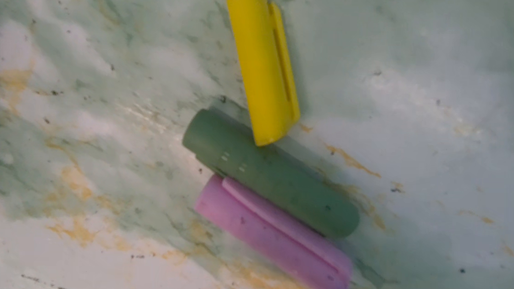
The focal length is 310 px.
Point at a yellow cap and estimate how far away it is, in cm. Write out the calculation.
Position in the image: (264, 60)
Opposite edges: (239, 65), (289, 55)
Apparent size = sqrt((289 - 239)**2 + (65 - 55)**2) = 51 px
Real size ~ 1.4 cm
Depth = focal length * real size / apparent size = 310 * 1.4 / 51 = 8.5 cm
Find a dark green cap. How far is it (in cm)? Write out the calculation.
Position in the image: (268, 175)
Opposite edges: (190, 122), (354, 230)
Apparent size = sqrt((354 - 190)**2 + (230 - 122)**2) = 196 px
Real size ~ 5.8 cm
Depth = focal length * real size / apparent size = 310 * 5.8 / 196 = 9.2 cm
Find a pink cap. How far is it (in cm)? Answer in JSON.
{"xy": [273, 239], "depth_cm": 9.7}
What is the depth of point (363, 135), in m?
0.094
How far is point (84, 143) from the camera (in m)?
0.114
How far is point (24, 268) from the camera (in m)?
0.140
